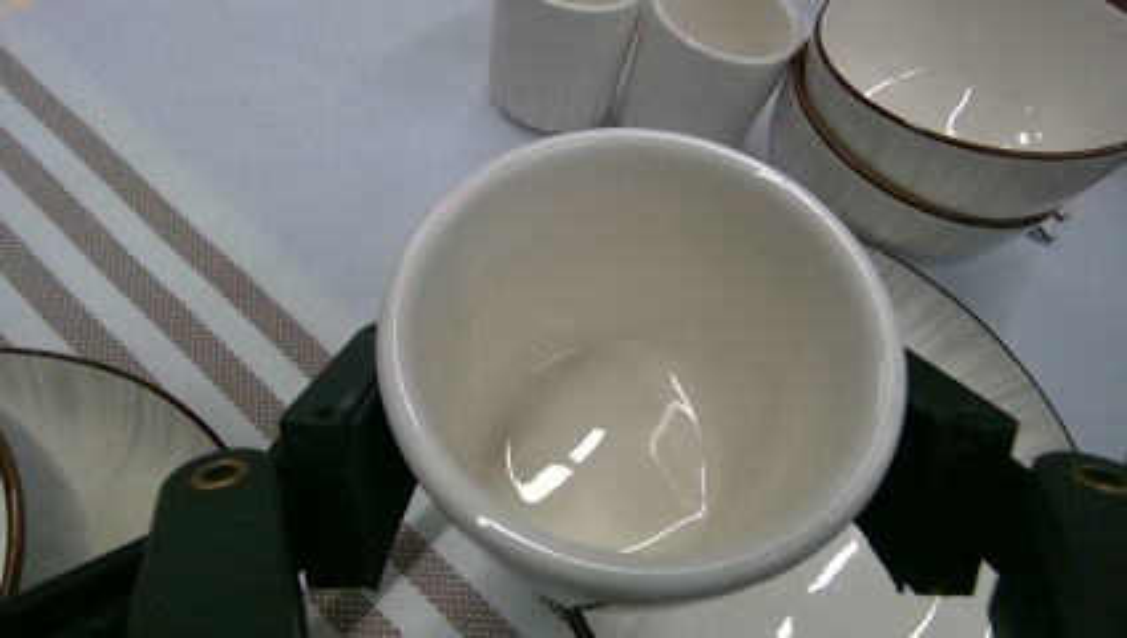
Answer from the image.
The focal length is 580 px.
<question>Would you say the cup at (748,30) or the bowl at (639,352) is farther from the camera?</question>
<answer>the cup</answer>
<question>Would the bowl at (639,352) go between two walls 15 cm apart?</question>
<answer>yes</answer>
